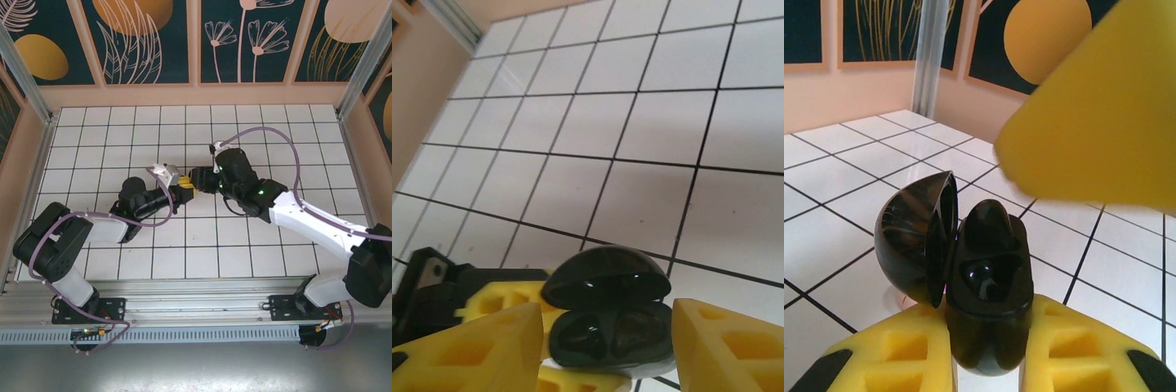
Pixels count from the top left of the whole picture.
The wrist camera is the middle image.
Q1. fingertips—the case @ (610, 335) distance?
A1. about 0.02 m

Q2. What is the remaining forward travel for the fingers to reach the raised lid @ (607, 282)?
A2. about 0.02 m

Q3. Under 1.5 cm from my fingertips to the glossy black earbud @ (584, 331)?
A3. no

